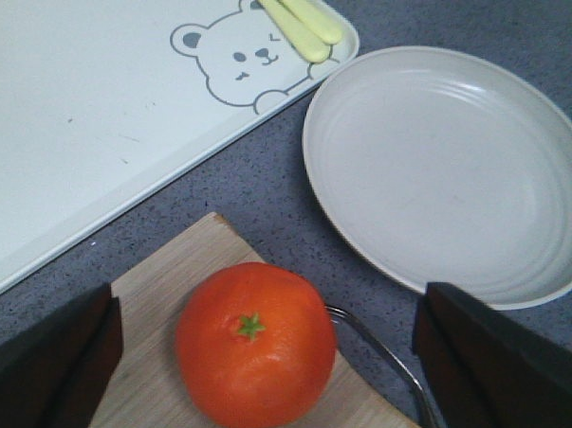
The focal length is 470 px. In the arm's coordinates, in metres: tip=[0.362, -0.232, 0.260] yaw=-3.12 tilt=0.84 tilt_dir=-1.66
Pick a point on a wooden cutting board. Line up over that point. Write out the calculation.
Wooden cutting board: at (147, 414)
Where the gripper would land: (237, 378)
Gap right in the picture ≈ -0.036 m
Gap up in the picture ≈ -0.010 m
Picture right, in the arm's axes = (cos(yaw), sin(yaw)) = (cos(-3.12), sin(-3.12)) = (-1.000, -0.022)
Picture up, in the arm's axes = (-sin(yaw), cos(yaw)) = (0.022, -1.000)
Move = gap right * picture right + gap up * picture up = -0.036 * (-1.000, -0.022) + (-0.010) * (0.022, -1.000) = (0.036, 0.011) m
New position = tip + move = (0.362, -0.232) + (0.036, 0.011) = (0.398, -0.221) m
Length of the move = sqrt(0.036^2 + 0.011^2) = 0.038 m
Already lined up (within 0.02 m)? 0.038 >= 0.02, so no
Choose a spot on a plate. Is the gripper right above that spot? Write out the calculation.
Plate: at (437, 155)
Where the gripper would land: (237, 378)
Gap right in the picture ≈ 0.137 m
Gap up in the picture ≈ 0.159 m
Picture right, in the arm's axes = (cos(yaw), sin(yaw)) = (cos(-3.12), sin(-3.12)) = (-1.000, -0.022)
Picture up, in the arm's axes = (-sin(yaw), cos(yaw)) = (0.022, -1.000)
Move = gap right * picture right + gap up * picture up = 0.137 * (-1.000, -0.022) + 0.159 * (0.022, -1.000) = (-0.134, -0.162) m
New position = tip + move = (0.362, -0.232) + (-0.134, -0.162) = (0.228, -0.394) m
Length of the move = sqrt((-0.134)^2 + (-0.162)^2) = 0.210 m
Lined up (within 0.02 m)? 0.210 >= 0.02, so no
